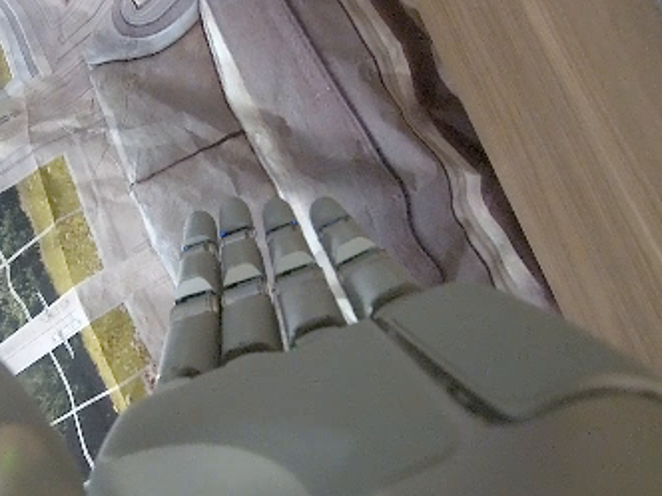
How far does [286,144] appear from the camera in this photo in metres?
0.518

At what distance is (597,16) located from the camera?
31.2cm

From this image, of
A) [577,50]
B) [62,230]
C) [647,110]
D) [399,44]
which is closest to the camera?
[647,110]

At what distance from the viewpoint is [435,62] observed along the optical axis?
543 mm

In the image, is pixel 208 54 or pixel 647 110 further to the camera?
pixel 208 54

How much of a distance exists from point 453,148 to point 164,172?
32.1cm

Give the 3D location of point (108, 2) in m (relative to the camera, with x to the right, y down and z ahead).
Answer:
(-0.295, -0.304, 0.545)

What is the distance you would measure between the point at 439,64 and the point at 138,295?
406 mm

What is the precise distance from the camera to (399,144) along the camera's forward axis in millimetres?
518

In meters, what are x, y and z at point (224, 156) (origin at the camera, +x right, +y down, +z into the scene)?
(-0.123, -0.096, 0.497)

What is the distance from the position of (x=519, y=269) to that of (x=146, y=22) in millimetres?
515

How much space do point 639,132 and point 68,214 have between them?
0.491 metres

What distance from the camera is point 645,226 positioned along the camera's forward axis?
0.347 metres

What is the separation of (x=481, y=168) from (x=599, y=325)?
0.597ft

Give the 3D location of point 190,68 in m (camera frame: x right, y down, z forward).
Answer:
(-0.178, -0.210, 0.541)

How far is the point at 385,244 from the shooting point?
1.705 feet

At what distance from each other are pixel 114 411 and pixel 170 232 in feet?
0.641

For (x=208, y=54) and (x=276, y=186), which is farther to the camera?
(x=208, y=54)

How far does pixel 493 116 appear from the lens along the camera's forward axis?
47.7 centimetres

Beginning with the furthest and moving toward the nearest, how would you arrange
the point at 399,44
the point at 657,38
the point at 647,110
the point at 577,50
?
the point at 399,44 → the point at 577,50 → the point at 647,110 → the point at 657,38

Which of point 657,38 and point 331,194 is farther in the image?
point 331,194

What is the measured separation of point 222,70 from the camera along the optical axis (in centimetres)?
53.5

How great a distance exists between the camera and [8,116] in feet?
1.672
